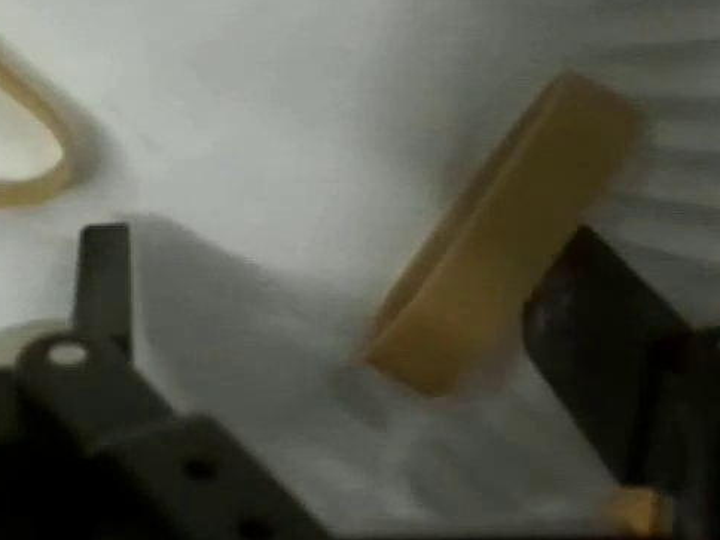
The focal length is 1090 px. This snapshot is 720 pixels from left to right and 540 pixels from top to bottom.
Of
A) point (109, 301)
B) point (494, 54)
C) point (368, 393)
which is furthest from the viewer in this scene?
point (368, 393)

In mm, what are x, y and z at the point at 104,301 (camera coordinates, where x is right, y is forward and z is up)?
(-32, 135, -4)

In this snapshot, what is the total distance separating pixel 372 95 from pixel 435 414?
0.057 m

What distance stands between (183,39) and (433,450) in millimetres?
81

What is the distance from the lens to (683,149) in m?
0.164

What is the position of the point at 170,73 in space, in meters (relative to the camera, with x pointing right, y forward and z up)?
(-0.028, 0.158, 0.029)

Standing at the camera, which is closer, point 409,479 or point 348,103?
point 348,103

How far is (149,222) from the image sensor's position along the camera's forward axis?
0.558ft

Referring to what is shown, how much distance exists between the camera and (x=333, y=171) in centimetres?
16.8

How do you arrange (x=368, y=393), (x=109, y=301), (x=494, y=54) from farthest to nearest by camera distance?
(x=368, y=393), (x=494, y=54), (x=109, y=301)

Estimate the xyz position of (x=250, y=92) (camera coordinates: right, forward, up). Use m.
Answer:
(-0.016, 0.160, 0.026)

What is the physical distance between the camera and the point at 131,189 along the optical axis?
16.7 centimetres

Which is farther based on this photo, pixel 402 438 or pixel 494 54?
pixel 402 438

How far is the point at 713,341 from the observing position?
129 millimetres

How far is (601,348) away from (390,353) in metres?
0.034

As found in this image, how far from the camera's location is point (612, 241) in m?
0.171

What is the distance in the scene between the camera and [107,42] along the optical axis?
6.05 inches

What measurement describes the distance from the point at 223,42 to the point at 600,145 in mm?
54

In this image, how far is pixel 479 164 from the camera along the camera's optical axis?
167 millimetres

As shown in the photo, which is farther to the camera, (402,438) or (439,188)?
(402,438)

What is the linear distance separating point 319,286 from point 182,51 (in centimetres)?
4.5

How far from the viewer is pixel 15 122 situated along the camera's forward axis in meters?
0.159

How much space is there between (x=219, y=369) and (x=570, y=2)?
0.080 m
